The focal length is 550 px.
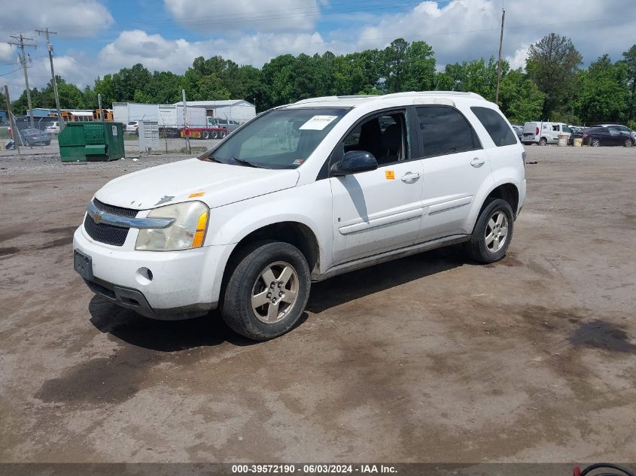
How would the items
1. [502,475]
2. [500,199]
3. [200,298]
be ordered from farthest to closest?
[500,199] > [200,298] > [502,475]

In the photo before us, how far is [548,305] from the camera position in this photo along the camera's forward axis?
514cm

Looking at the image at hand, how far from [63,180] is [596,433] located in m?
14.7

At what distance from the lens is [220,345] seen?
4332mm

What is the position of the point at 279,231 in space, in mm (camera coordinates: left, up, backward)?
(312, 55, -4508)

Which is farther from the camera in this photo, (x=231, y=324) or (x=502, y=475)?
(x=231, y=324)

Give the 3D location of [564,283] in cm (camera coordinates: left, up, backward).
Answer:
(-256, -48, -578)

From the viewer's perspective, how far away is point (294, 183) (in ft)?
14.4

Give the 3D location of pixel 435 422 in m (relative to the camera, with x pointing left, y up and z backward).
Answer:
(-0.68, -1.08, -3.22)

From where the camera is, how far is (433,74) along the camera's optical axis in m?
70.4

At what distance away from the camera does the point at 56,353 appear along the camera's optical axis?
165 inches

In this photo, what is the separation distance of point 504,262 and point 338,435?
13.4 feet

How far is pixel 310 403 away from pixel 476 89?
64.6 m

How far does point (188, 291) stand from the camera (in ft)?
12.8

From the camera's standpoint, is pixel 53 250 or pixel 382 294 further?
pixel 53 250

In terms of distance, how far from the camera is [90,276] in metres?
4.18

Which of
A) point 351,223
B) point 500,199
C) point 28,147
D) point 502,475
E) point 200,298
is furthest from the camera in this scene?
point 28,147

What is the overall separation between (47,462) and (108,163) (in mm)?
19303

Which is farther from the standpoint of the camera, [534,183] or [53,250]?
[534,183]

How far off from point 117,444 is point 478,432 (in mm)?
2011

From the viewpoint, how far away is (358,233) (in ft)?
15.7

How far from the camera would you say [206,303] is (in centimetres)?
400

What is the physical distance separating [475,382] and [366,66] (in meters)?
79.2
